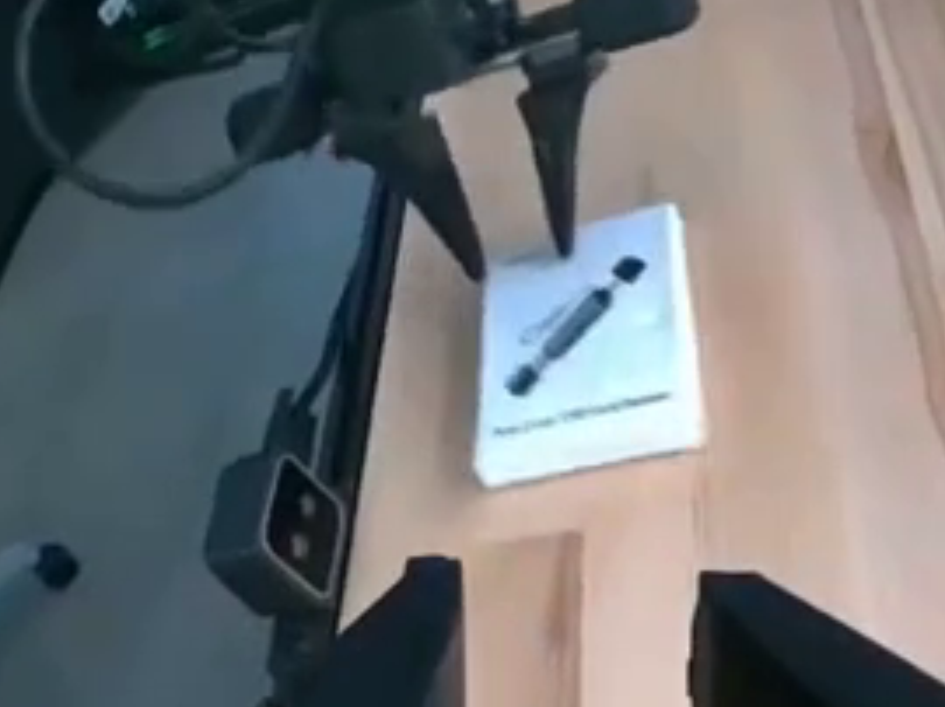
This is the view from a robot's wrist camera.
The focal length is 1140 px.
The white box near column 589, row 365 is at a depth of 0.430 m.
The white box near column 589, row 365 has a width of 0.085 m.
